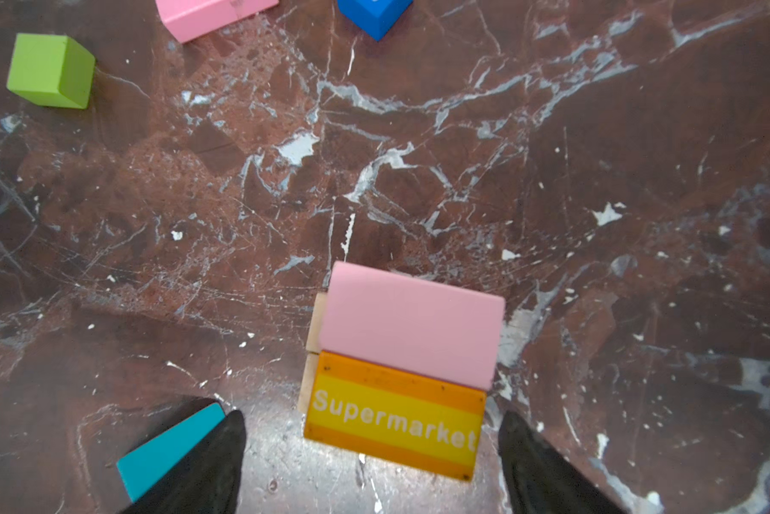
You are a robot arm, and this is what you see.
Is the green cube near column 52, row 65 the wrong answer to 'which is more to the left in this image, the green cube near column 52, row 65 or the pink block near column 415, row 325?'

no

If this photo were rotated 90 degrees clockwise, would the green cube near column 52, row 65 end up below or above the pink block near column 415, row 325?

above

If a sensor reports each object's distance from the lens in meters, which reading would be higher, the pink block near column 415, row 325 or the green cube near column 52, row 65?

the green cube

